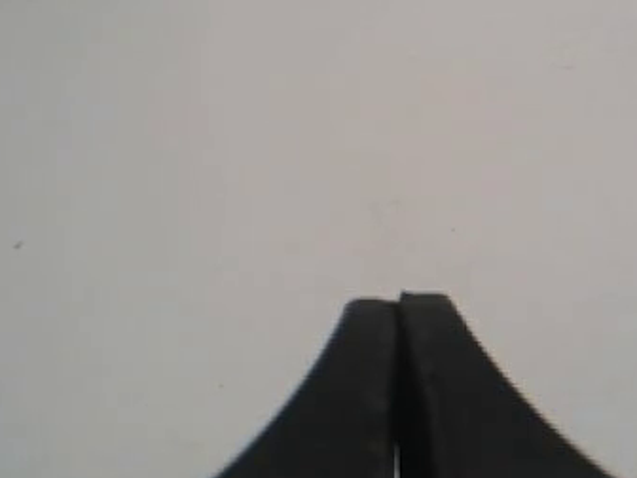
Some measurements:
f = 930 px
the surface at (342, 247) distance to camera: 39.5 cm
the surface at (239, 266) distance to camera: 39.9 cm
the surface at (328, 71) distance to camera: 48.6 cm
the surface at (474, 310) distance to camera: 32.3 cm
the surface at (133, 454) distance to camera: 35.5 cm
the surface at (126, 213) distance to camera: 43.6 cm
